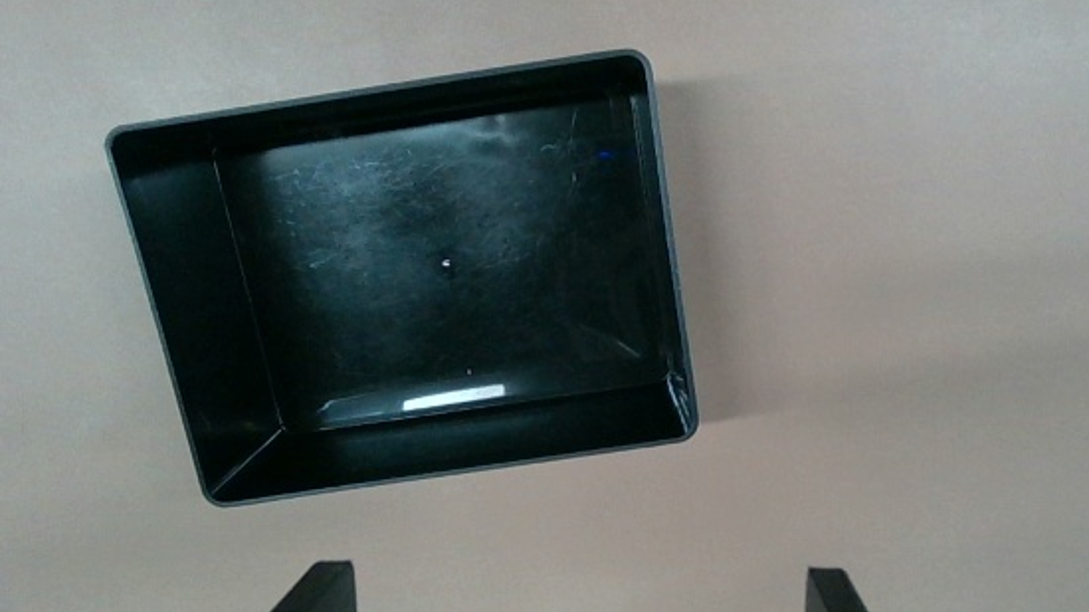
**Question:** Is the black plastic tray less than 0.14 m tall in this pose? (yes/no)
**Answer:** Yes

